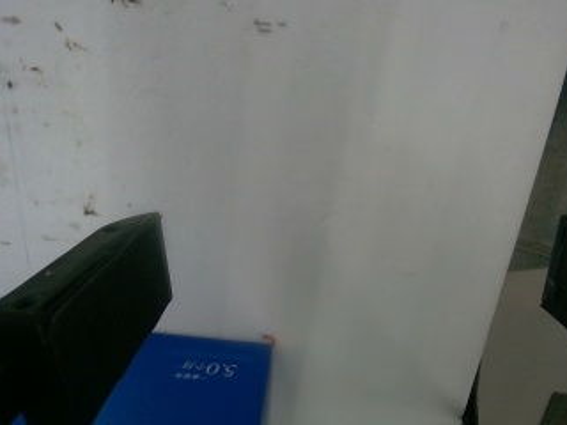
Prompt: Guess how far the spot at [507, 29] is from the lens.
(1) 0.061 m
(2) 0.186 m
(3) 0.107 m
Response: (2)

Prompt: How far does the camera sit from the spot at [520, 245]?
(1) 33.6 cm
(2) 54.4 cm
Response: (1)

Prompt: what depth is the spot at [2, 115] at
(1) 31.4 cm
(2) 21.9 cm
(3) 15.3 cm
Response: (2)

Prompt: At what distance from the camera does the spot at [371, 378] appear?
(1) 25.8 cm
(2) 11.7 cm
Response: (1)

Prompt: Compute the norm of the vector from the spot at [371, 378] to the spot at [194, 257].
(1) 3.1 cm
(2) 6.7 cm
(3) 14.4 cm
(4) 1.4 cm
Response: (3)

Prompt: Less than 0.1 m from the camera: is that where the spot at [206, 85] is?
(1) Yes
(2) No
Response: (2)

